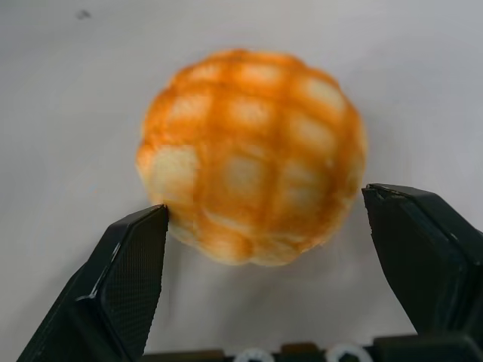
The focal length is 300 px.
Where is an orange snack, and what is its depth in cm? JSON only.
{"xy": [252, 151], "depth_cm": 8.7}
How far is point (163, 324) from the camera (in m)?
0.100
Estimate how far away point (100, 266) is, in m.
0.064
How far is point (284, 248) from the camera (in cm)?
9.5
